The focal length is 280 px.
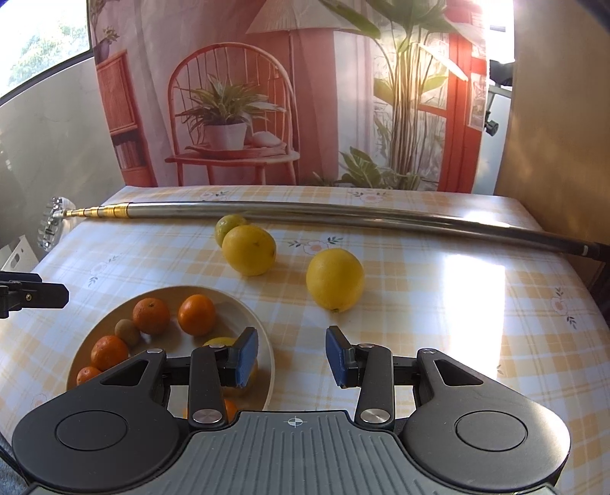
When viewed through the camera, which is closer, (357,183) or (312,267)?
(312,267)

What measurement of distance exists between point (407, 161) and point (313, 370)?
25.18 inches

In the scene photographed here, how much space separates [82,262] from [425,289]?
19.52 inches

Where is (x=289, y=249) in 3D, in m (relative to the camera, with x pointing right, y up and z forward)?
(-0.004, 0.021, 0.356)

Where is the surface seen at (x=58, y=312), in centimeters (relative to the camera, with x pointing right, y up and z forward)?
(-32.2, -6.4, 29.1)

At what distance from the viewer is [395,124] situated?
0.622 metres

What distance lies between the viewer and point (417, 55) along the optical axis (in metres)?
0.483

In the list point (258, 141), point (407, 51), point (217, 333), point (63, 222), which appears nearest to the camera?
point (217, 333)

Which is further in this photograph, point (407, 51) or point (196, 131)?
point (196, 131)

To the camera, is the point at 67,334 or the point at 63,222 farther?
the point at 63,222

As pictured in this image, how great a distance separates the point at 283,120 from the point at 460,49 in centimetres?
51.5

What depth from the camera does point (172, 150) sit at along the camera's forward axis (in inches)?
33.28

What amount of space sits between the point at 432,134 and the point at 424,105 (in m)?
0.077

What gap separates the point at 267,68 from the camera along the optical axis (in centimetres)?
60.8

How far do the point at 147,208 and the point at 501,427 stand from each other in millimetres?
519

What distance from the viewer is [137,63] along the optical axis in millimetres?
638

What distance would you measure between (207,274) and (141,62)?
0.818 meters

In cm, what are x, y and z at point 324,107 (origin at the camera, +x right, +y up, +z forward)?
(8.3, 41.1, 65.3)

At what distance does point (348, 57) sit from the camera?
1.783 ft

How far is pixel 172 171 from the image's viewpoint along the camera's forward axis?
2.944 ft

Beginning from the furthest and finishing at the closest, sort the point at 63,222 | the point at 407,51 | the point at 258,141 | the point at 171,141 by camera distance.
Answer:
the point at 171,141, the point at 258,141, the point at 63,222, the point at 407,51

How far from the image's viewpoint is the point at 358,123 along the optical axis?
0.654 metres

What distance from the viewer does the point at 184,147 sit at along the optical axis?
0.829 metres
